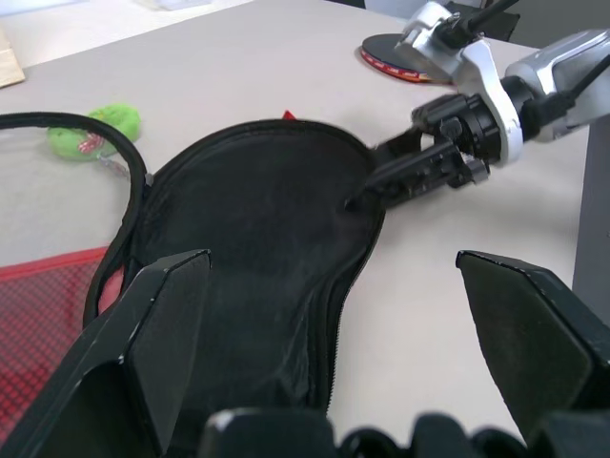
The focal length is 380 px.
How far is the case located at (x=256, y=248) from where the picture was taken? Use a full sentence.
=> The z-distance from the camera to the case located at (x=256, y=248) is 0.250 metres.
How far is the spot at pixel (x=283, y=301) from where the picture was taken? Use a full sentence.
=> The z-distance from the camera to the spot at pixel (x=283, y=301) is 0.226 metres.
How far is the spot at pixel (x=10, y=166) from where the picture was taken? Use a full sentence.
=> The z-distance from the camera to the spot at pixel (x=10, y=166) is 0.310 metres.
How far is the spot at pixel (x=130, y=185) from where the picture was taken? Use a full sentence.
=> The z-distance from the camera to the spot at pixel (x=130, y=185) is 0.295 metres.
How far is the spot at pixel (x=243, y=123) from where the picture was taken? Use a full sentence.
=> The z-distance from the camera to the spot at pixel (x=243, y=123) is 0.338 metres.
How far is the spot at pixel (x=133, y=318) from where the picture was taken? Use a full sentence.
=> The z-distance from the camera to the spot at pixel (x=133, y=318) is 0.065 metres.
